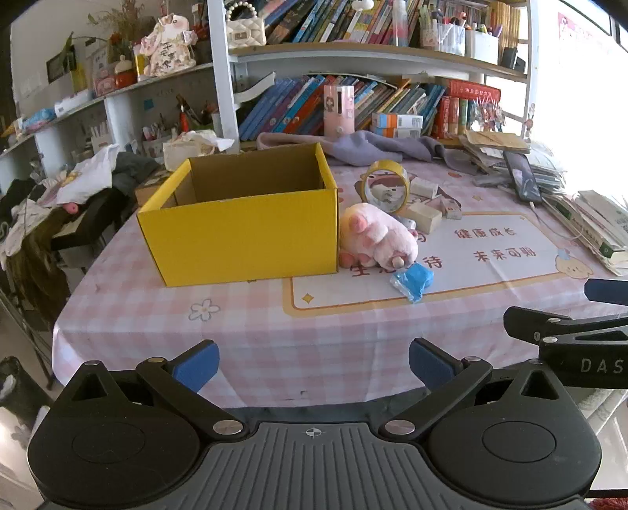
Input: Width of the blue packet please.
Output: 0.040 metres.
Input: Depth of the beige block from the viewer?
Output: 0.444 metres.
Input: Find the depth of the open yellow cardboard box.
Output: 0.321 metres.
